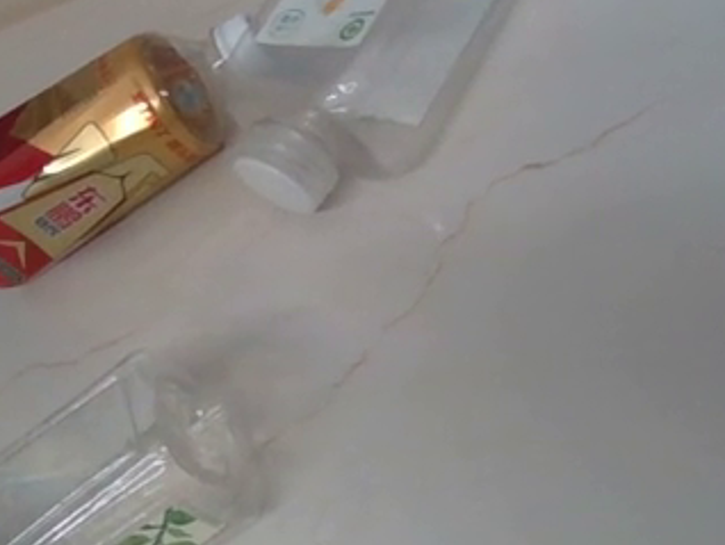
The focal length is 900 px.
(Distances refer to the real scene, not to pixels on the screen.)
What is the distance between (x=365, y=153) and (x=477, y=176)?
0.145ft

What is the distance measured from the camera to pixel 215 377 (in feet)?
1.169

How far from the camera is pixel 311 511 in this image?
0.302m

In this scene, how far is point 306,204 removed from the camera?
0.357 metres

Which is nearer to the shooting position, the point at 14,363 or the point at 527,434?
the point at 527,434

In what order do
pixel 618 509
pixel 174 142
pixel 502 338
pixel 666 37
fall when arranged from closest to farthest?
1. pixel 618 509
2. pixel 502 338
3. pixel 666 37
4. pixel 174 142

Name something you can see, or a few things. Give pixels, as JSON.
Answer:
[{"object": "clear green-capped bottle", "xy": [71, 532]}]

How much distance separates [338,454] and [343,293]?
0.218ft

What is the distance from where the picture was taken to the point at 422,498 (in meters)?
0.286

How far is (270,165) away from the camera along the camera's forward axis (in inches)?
13.51

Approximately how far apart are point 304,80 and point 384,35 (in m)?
0.035

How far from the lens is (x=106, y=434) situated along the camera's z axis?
28.7 cm

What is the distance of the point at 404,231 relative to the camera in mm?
348

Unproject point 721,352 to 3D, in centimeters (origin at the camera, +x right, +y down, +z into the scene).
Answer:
(10.4, 2.3, 26.6)

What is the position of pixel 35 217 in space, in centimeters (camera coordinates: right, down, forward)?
(-15.2, -2.5, 40.7)

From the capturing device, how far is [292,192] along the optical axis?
0.353 metres

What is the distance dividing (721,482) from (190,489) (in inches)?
6.25

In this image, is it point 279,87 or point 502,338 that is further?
point 279,87
